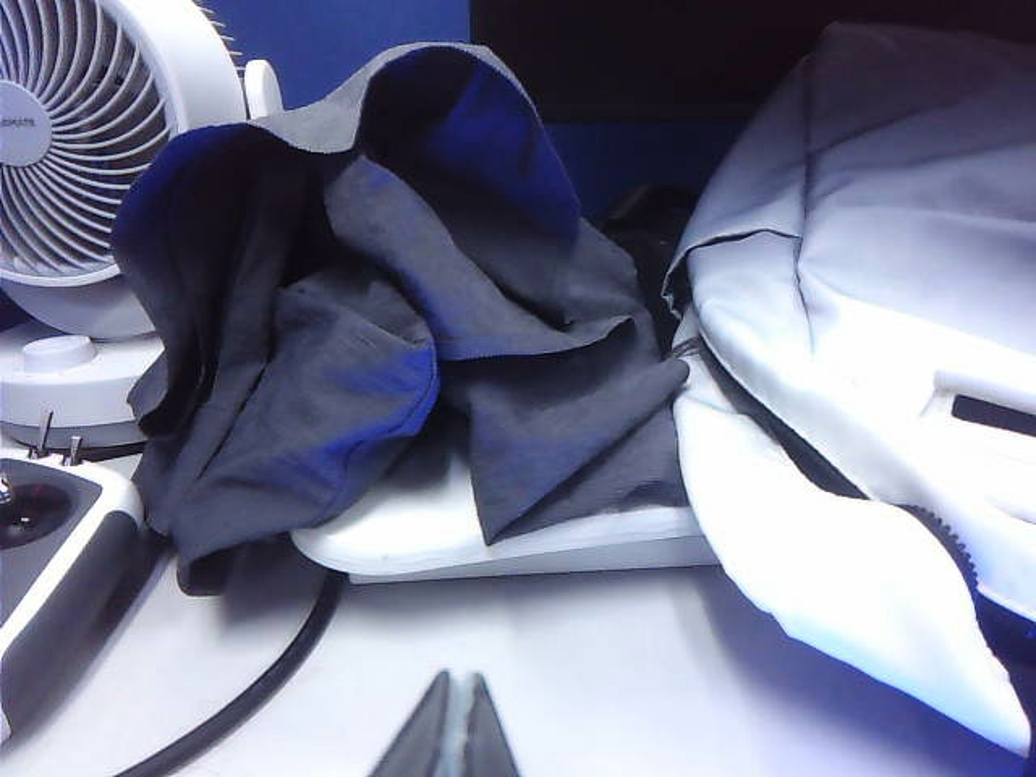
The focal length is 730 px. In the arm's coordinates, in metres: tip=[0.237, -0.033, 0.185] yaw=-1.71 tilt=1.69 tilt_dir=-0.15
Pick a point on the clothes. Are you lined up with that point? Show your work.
Clothes: at (407, 340)
Going straight down, the gripper lands: below the image
Offset right in the image ≈ -0.044 m
Offset up in the image ≈ 0.215 m
Image right, in the arm's axes = (cos(yaw), sin(yaw)) = (cos(-1.71), sin(-1.71)) = (-0.139, -0.990)
Image up, in the arm's axes = (-sin(yaw), cos(yaw)) = (0.990, -0.139)
Move = offset right × image right + offset up × image up = -0.044 × (-0.139, -0.990) + 0.215 × (0.990, -0.139) = (0.219, 0.014) m
Target = tip + move = (0.237, -0.033) + (0.219, 0.014) = (0.456, -0.019) m
Length of the move = √(0.219² + 0.014²) = 0.219 m
Lined up (within 0.02 m)? 0.219 ≥ 0.02, so no
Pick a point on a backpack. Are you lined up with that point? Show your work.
Backpack: at (874, 373)
Going straight down, the gripper lands: below the image
Offset right in the image ≈ 0.164 m
Offset up in the image ≈ 0.245 m
Image right, in the arm's axes = (cos(yaw), sin(yaw)) = (cos(-1.71), sin(-1.71)) = (-0.139, -0.990)
Image up, in the arm's axes = (-sin(yaw), cos(yaw)) = (0.990, -0.139)
Move = offset right × image right + offset up × image up = 0.164 × (-0.139, -0.990) + 0.245 × (0.990, -0.139) = (0.220, -0.196) m
Target = tip + move = (0.237, -0.033) + (0.220, -0.196) = (0.457, -0.229) m
Length of the move = √(0.220² + (-0.196)²) = 0.295 m
Lined up (within 0.02 m)? 0.295 ≥ 0.02, so no
